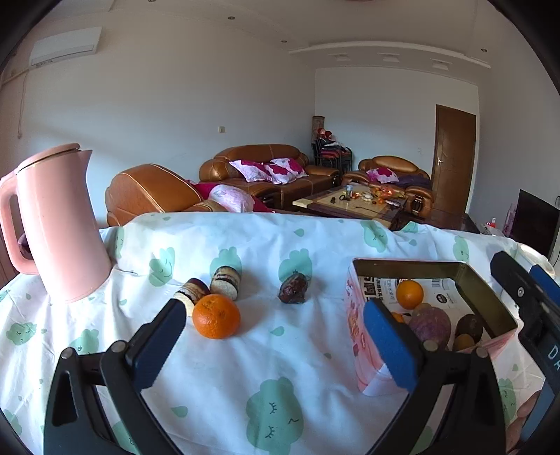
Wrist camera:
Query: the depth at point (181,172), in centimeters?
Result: Depth: 231.4 cm.
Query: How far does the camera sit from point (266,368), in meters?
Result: 0.164 m from the camera.
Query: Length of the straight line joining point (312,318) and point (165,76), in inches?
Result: It comes to 107.0 in.
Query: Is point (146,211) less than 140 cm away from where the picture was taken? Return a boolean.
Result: True
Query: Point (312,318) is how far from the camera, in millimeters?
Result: Depth: 217 mm.
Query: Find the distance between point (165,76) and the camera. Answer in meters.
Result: 1.659 m, roughly.
